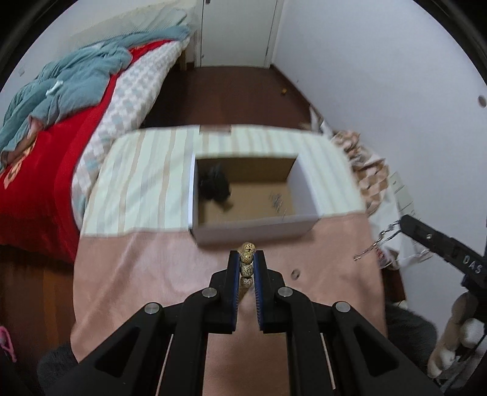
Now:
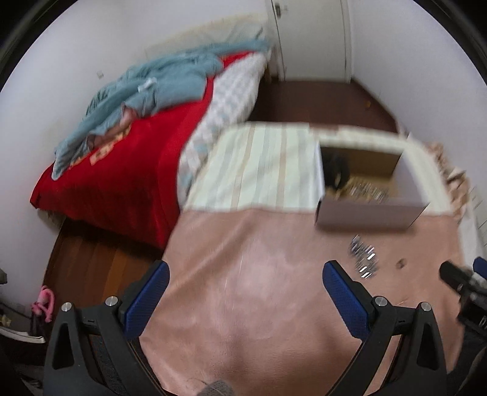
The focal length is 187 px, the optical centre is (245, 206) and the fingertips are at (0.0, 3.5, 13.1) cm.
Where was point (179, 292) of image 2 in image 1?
[91, 323]
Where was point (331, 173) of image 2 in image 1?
[210, 189]
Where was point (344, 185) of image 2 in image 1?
[227, 199]
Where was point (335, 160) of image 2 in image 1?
[213, 174]
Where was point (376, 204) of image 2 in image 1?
[253, 225]
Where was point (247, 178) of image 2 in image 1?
[130, 197]
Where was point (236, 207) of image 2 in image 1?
[122, 231]
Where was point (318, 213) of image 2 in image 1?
[194, 236]
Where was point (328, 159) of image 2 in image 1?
[206, 173]
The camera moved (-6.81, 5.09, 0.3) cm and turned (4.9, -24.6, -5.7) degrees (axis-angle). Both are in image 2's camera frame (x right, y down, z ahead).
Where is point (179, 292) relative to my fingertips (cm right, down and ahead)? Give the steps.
Same point in image 1: (91, 323)
Lens distortion: too large to triangulate
Estimated depth ≈ 24.1 cm
Right of the camera ≈ -9.6 cm
Down from the camera ≈ 12.6 cm
From the fingertips = (right, down, depth) - fingertips = (-9.6, 12.6, 24.1) - (0.0, 3.5, 13.1) = (-9.6, 9.1, 11.0) cm
If I closed now, would that point be between the fingertips? no
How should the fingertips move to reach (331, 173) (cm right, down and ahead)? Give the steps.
Same point in image 1: (210, 189)
Lens distortion: too large to triangulate
Estimated depth ≈ 28.1 cm
Right of the camera ≈ 14.2 cm
Down from the camera ≈ -5.4 cm
From the fingertips = (right, down, depth) - fingertips = (14.2, -5.4, 28.1) - (0.0, 3.5, 13.1) = (14.2, -8.9, 15.0) cm
If I closed now, would that point be between the fingertips? no
